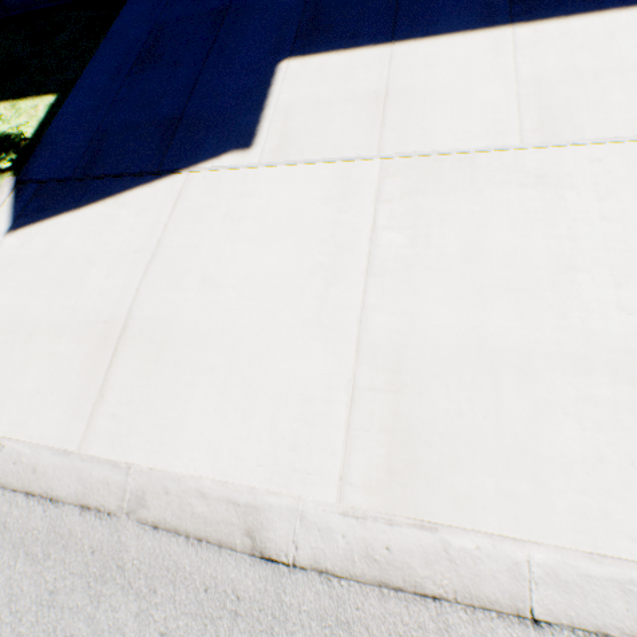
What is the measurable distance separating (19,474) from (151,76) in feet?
17.8

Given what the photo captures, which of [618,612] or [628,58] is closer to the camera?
[618,612]

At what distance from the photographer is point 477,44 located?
4922mm

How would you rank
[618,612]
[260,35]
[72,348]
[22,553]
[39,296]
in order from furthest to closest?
[260,35], [39,296], [72,348], [22,553], [618,612]

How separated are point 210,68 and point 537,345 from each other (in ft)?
17.5

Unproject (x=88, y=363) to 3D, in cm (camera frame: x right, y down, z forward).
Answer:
(-206, 40, 363)

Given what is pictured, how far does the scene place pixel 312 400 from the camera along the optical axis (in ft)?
10.2

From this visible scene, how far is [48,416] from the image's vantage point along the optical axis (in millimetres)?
3438

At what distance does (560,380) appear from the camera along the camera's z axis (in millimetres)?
2908

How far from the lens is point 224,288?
12.4 ft

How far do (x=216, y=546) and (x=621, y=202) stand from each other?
3.91 meters

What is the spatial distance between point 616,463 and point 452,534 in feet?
3.36

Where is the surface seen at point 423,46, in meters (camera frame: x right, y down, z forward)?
(1.15, -3.06, 5.09)

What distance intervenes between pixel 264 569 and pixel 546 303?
263 centimetres

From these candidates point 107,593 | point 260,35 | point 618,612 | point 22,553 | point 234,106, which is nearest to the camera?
point 618,612

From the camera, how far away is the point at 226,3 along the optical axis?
661 centimetres

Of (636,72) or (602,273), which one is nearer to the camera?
(602,273)

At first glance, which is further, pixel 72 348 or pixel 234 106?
pixel 234 106

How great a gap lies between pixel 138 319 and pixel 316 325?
1.66m

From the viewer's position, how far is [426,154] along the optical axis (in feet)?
13.9

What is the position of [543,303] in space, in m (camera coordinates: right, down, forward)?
(1.57, -0.10, 3.20)

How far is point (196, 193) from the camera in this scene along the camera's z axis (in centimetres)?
455

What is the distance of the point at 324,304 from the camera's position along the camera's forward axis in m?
3.50
